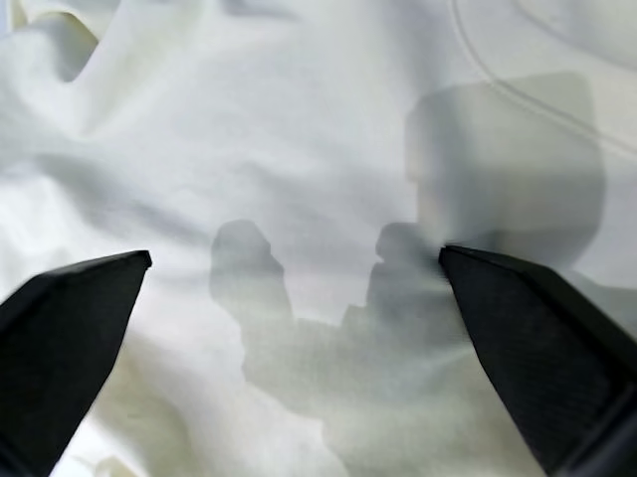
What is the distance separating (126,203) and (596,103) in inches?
6.51

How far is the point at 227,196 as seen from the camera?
115 mm

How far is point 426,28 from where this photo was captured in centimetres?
9.2

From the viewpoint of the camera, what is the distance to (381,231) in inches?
3.77

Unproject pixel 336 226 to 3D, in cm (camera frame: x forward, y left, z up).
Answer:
(10.1, -0.6, 0.9)

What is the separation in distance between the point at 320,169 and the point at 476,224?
0.053 metres

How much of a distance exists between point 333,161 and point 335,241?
0.027 meters

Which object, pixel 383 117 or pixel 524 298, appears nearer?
pixel 524 298

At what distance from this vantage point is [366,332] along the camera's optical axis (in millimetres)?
101

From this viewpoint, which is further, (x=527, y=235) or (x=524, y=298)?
(x=527, y=235)

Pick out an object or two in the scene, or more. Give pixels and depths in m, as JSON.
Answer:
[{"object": "cloth", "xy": [299, 178], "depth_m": 0.105}]

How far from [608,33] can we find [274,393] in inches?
5.89

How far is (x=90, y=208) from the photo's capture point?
0.134m

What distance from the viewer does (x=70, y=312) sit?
0.216 ft

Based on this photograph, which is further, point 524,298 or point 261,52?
point 261,52

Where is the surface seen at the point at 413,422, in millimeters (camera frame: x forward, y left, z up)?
(96, -30, -54)

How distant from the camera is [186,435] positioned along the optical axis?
13.5 cm

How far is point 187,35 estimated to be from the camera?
0.112 metres
